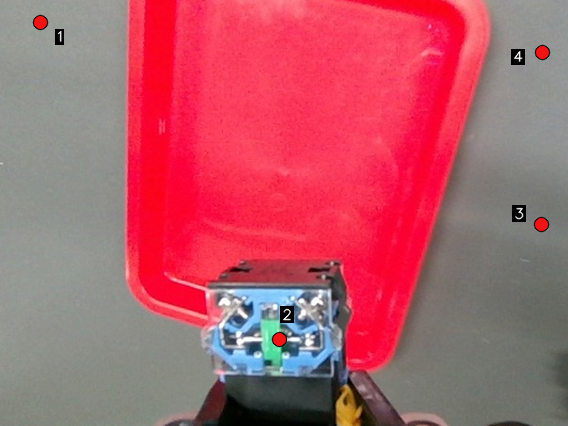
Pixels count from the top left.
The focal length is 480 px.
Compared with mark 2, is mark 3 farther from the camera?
Yes.
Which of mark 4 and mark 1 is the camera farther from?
Mark 1.
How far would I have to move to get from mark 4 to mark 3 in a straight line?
13.2 cm.
